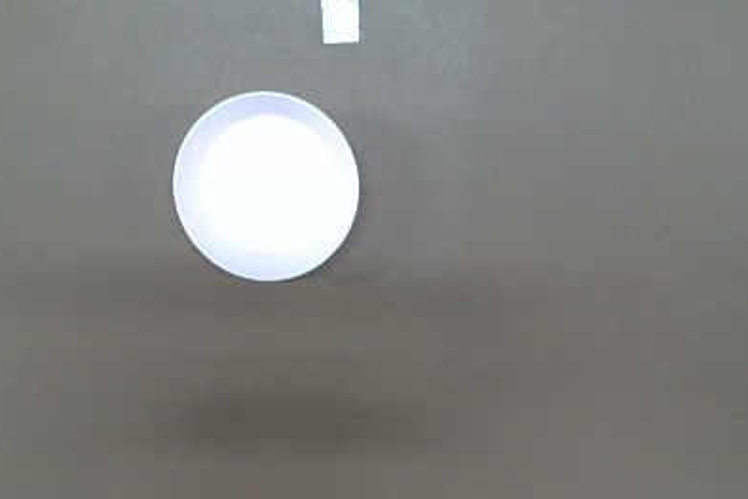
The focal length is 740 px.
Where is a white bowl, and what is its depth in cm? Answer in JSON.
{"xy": [266, 184], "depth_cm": 51.0}
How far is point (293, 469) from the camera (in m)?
0.576
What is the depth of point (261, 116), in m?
0.497
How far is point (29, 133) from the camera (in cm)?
50.3
